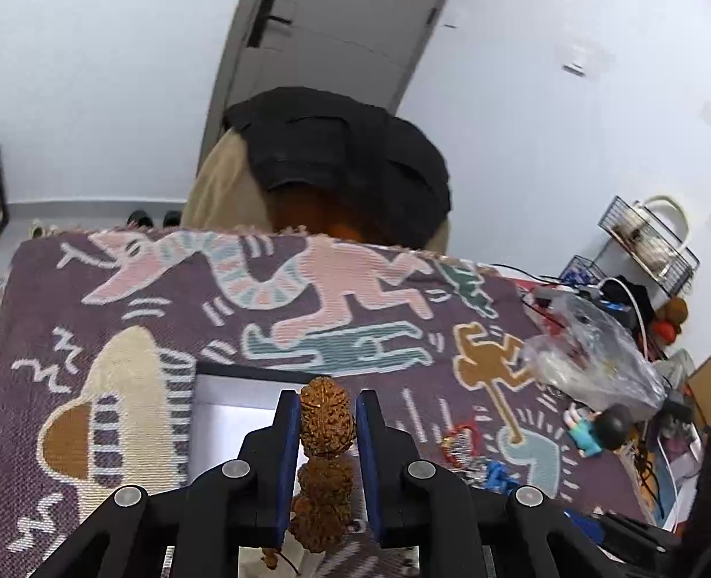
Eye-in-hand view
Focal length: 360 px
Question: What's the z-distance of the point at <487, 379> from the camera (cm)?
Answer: Roughly 42.9 cm from the viewpoint.

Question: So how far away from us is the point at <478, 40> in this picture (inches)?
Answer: About 45.8 in from the camera.

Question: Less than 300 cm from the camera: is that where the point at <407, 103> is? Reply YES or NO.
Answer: YES

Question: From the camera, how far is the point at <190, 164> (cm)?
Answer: Approximately 147.3 cm.

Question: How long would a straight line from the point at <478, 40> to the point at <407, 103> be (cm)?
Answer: Around 51.5 cm, point to point.

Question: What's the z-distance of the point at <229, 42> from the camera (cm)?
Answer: 113.3 cm from the camera.

